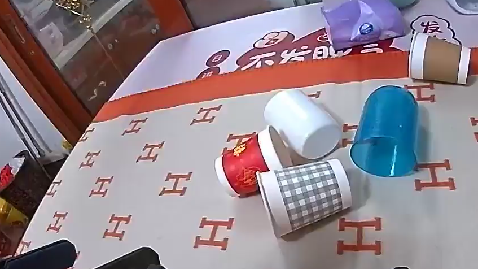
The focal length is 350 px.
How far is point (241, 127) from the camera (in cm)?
53.7
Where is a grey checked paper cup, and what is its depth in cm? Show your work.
Pixel: (308, 199)
Endpoints: (266, 207), (348, 177)
Size in pixels = sqrt((348 - 266)**2 + (207 - 177)**2) = 87 px
Physical size ~ 9.0 cm
Depth = focal length * physical size / size in pixels = 350 * 9.0 / 87 = 36.2 cm
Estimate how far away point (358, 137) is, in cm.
37.6
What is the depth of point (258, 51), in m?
0.69
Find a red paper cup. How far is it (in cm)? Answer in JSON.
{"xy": [246, 165], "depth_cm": 40.2}
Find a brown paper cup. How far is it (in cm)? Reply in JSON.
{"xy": [439, 58], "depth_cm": 42.7}
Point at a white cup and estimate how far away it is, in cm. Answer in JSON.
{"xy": [301, 125], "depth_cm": 41.8}
